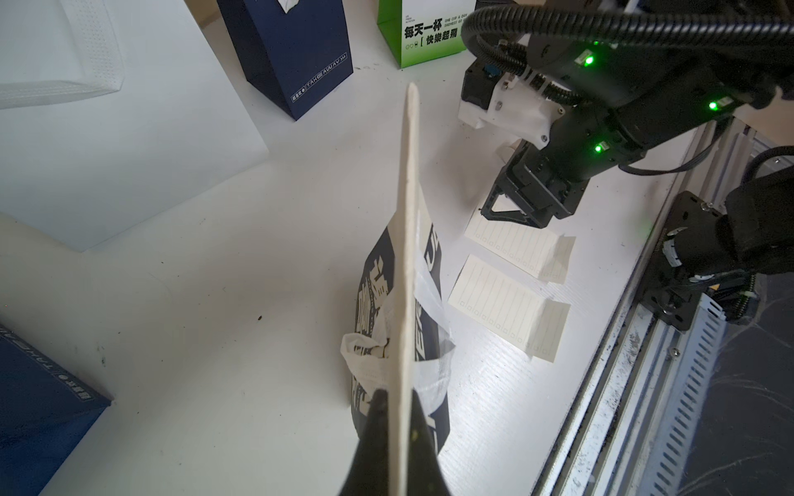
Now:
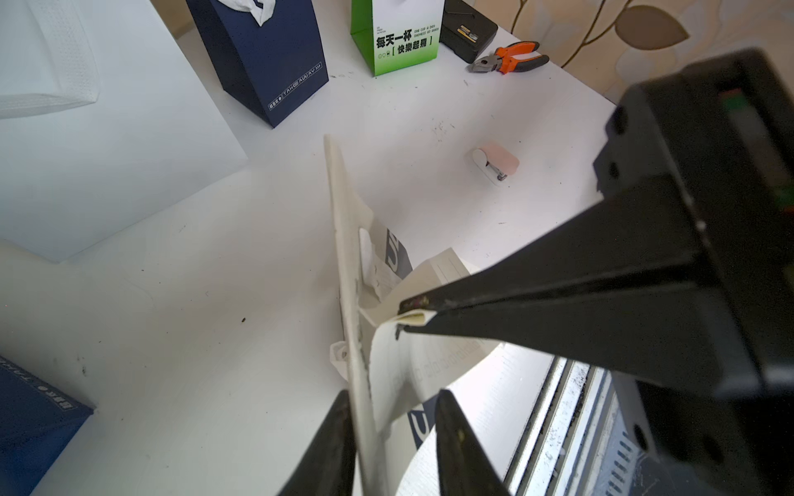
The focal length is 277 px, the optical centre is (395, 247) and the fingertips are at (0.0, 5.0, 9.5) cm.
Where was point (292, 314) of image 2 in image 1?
[307, 314]
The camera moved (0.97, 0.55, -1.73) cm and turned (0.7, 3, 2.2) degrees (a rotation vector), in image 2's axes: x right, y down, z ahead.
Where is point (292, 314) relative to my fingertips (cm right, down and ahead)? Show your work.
Same point in image 1: (307, 314)
Lens distortion: small
With the camera's turn undone = (307, 314) rotated by (-0.7, -3, -2.2) degrees = (293, 323)
Shift in y = 323 − 314 = 9 px, too small to triangulate
Depth by eye ≈ 32.6 cm
Right of the camera ≈ -12.2 cm
Down from the camera ≈ 7.4 cm
Offset = (right, down, depth) − fingertips = (-12.2, 7.4, 32.6) − (0.0, 5.0, 9.5) = (-12.2, 2.4, 23.1) cm
Between the fingers? no
